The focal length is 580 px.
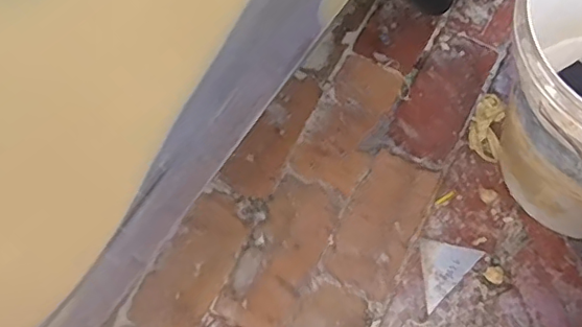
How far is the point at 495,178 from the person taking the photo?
829mm

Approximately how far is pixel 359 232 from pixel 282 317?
16.2 cm

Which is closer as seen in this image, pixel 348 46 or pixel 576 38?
pixel 576 38

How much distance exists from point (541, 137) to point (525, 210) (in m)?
0.212

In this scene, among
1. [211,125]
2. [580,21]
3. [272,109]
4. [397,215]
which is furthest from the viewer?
[272,109]

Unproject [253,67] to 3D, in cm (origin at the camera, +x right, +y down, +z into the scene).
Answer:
(-2.3, -6.3, 38.8)

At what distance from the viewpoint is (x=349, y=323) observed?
31.28 inches

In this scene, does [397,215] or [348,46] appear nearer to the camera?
[397,215]

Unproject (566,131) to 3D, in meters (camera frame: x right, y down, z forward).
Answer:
(0.269, -0.032, 0.536)

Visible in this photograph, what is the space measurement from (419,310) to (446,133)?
27.6cm

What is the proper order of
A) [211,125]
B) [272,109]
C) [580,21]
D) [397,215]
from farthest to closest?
[272,109] → [397,215] → [580,21] → [211,125]

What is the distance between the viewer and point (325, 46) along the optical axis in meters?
0.953

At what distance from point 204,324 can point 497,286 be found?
16.20 inches

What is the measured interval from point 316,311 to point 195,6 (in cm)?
46.3

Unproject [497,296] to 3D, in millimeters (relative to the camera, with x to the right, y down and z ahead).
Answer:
(286, 183, 766)

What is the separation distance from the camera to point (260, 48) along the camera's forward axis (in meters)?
0.383

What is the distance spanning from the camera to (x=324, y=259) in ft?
2.734

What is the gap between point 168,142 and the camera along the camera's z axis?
1.130 ft

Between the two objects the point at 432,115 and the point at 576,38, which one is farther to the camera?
the point at 432,115

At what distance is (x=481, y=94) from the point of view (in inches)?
34.70

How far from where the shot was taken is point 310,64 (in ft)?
3.110

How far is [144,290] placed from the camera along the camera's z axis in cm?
85.3

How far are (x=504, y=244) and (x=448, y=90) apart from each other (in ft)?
0.853
